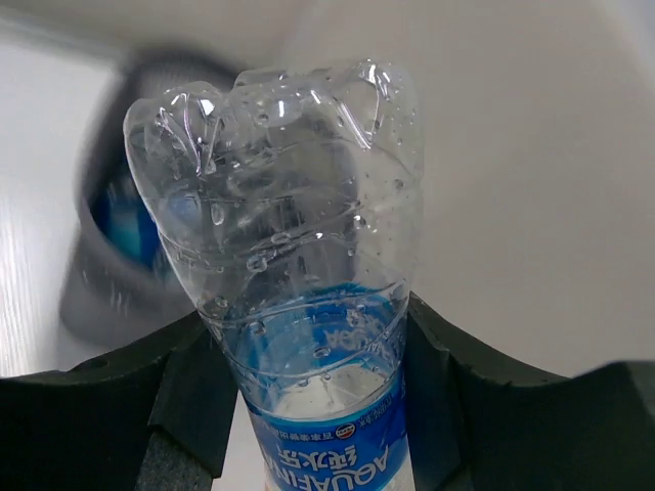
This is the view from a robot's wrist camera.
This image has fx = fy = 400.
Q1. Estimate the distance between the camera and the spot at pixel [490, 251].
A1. 0.500 metres

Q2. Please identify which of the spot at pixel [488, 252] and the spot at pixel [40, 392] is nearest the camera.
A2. the spot at pixel [40, 392]

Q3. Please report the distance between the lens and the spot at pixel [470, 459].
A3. 0.066 metres

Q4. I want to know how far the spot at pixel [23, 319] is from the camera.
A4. 0.447 metres

